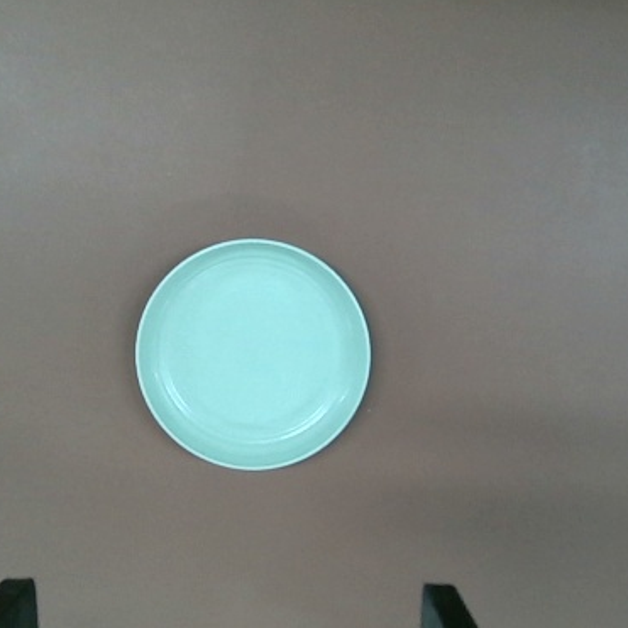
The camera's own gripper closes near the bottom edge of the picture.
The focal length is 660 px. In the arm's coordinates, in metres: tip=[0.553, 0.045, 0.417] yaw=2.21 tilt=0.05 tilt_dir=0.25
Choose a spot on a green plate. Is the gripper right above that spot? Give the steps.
Green plate: pixel (253, 352)
Where the gripper would land: (270, 350)
Gap right in the picture ≈ -0.016 m
Gap up in the picture ≈ -0.001 m
Picture right, in the arm's axes = (cos(yaw), sin(yaw)) = (cos(2.21), sin(2.21)) = (-0.597, 0.803)
Picture up, in the arm's axes = (-sin(yaw), cos(yaw)) = (-0.803, -0.597)
Move = gap right · picture right + gap up · picture up = -0.016 · (-0.597, 0.803) + (-0.001) · (-0.803, -0.597) = (0.010, -0.012) m
New position = tip + move = (0.553, 0.045) + (0.010, -0.012) = (0.563, 0.033) m
Length of the move = √(0.010² + (-0.012)²) = 0.016 m
Lined up (within 0.02 m)? 0.016 < 0.02, so yes
